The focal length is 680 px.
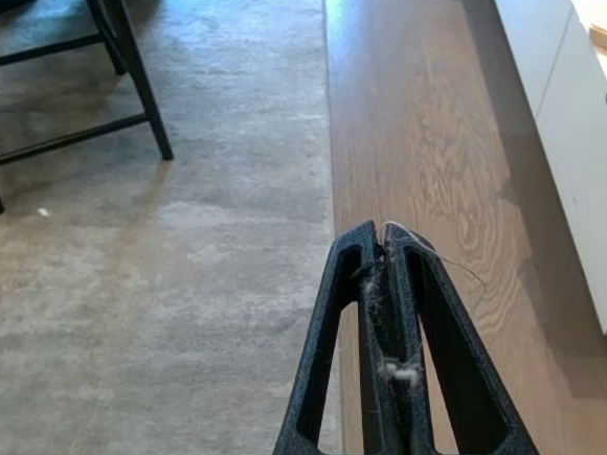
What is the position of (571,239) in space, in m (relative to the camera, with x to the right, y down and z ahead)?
(0.586, 0.027, 1.471)

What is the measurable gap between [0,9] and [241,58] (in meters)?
0.73

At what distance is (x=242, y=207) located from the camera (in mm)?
1537

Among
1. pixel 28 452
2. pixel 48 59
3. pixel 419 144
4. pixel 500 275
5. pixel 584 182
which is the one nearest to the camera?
pixel 28 452

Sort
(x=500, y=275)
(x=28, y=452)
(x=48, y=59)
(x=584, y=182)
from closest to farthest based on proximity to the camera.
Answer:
(x=28, y=452) < (x=584, y=182) < (x=500, y=275) < (x=48, y=59)

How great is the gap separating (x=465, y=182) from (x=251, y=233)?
509 millimetres

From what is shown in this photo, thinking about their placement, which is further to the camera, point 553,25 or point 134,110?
point 134,110

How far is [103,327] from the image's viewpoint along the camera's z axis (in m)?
1.33

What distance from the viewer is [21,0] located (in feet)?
6.75

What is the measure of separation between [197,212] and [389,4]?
961mm

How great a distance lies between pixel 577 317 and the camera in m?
1.34

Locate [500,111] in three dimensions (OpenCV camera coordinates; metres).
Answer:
(0.504, -0.293, 1.752)

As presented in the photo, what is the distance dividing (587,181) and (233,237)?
0.72m

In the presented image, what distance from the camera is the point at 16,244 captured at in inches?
58.13

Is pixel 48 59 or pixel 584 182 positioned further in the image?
pixel 48 59

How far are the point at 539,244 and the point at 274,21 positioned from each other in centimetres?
101.8

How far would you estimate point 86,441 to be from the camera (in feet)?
3.87

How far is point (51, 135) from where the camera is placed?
66.84 inches

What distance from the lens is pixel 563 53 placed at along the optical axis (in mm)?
1395

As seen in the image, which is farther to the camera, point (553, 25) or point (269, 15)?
point (269, 15)

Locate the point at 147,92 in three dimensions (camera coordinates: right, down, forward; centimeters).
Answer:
(-33.6, -28.8, 151.0)

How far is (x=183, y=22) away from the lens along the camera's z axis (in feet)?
6.59

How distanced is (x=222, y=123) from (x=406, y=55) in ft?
1.84
